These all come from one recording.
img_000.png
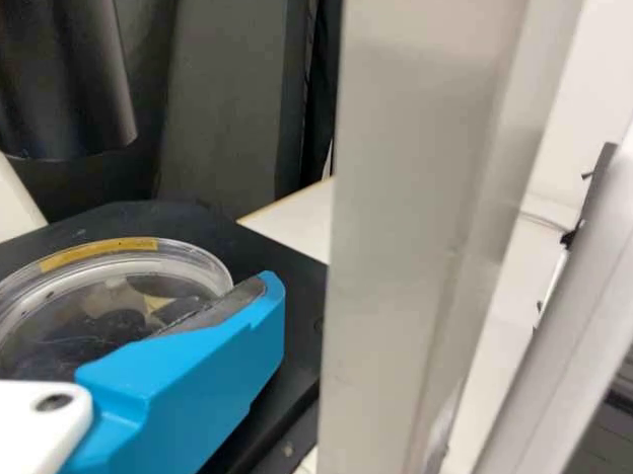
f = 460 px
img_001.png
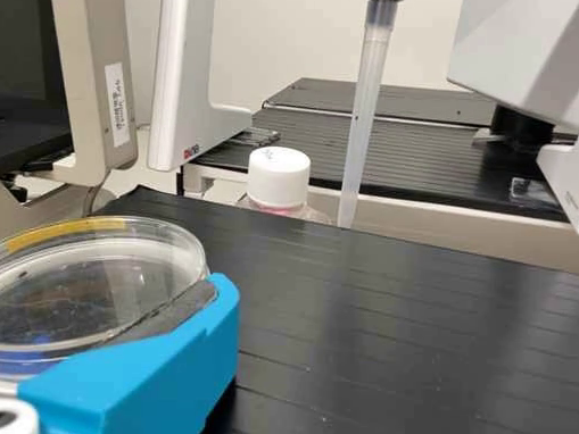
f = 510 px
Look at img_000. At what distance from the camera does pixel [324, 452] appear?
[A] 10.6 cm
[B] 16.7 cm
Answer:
A
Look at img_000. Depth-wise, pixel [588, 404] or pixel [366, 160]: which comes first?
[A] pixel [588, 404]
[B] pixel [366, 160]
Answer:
B
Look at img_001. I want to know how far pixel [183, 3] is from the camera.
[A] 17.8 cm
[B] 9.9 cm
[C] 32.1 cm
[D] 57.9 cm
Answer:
C
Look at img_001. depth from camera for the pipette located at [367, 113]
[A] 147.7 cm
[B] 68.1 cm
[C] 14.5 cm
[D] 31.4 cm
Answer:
D
